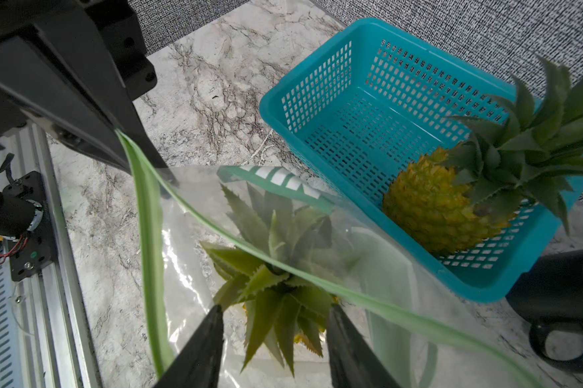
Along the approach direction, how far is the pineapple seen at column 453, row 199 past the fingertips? ~12.9 centimeters
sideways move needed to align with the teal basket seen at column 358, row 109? 15.9 centimeters right
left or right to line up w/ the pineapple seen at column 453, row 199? Right
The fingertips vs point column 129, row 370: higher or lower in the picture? Higher
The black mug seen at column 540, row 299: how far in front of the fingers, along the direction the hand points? ~12.2 centimeters
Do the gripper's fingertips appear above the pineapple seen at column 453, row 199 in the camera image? No
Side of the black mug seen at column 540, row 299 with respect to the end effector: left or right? Right
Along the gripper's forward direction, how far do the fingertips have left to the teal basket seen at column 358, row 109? ~40.3 centimeters
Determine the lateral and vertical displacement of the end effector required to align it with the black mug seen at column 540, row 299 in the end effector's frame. 30.7 centimeters right, then 13.2 centimeters down
